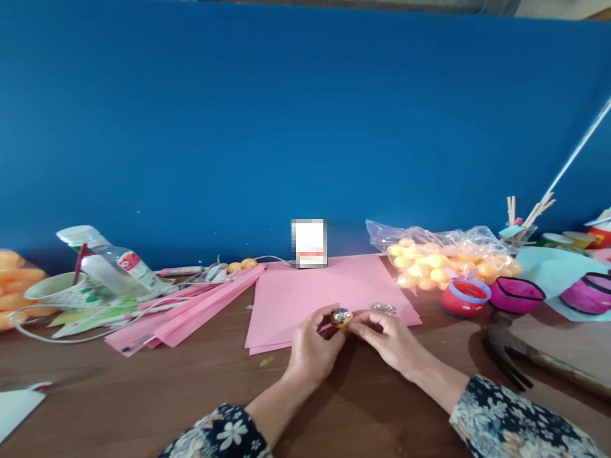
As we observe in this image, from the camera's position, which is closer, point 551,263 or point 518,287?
point 518,287

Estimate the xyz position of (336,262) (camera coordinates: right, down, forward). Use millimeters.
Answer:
(85, 119, 529)

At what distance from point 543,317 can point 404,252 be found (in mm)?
283

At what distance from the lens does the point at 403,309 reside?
1.182ft

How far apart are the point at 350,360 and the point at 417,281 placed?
22.8 cm

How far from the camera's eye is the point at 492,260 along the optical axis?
381 millimetres

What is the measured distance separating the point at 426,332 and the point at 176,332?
0.419 m

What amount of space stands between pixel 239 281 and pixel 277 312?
0.123 m

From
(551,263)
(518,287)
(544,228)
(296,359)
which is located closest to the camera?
(296,359)

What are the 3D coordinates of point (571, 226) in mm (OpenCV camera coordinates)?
(787, -8, 489)

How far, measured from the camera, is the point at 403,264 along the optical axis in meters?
0.453

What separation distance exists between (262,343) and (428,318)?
29.7 cm

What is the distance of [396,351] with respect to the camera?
0.237 m

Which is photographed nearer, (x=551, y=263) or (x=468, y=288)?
(x=468, y=288)

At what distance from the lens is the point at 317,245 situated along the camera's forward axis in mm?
496

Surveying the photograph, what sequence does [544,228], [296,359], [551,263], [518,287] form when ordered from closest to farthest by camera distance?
[296,359]
[518,287]
[551,263]
[544,228]

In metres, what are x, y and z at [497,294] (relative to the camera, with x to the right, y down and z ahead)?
(0.357, 0.164, 0.325)

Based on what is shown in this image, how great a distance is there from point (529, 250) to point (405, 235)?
369 mm

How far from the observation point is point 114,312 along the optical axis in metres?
0.432

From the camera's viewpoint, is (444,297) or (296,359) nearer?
(296,359)

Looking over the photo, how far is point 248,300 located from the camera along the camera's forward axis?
1.425ft

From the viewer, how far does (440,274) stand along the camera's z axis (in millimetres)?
381

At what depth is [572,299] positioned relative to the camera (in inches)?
12.30
